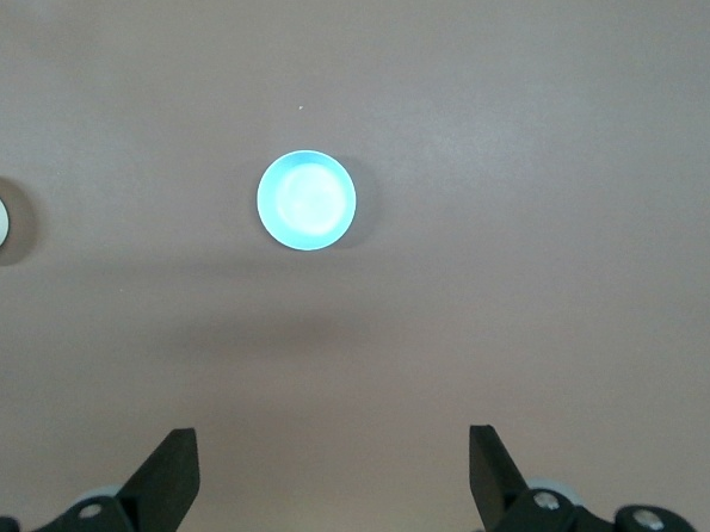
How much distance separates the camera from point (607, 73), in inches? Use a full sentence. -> The depth of point (607, 73) is 22.0 in.
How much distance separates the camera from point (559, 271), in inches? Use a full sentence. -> The depth of point (559, 271) is 23.6 in.
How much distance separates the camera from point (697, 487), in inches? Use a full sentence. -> The depth of point (697, 487) is 24.9 in.
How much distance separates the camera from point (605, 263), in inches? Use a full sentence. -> The depth of point (605, 263) is 23.4 in.
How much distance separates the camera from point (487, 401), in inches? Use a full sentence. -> The depth of point (487, 401) is 24.9 in.
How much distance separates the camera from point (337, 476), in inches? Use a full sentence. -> The depth of point (337, 476) is 26.1 in.
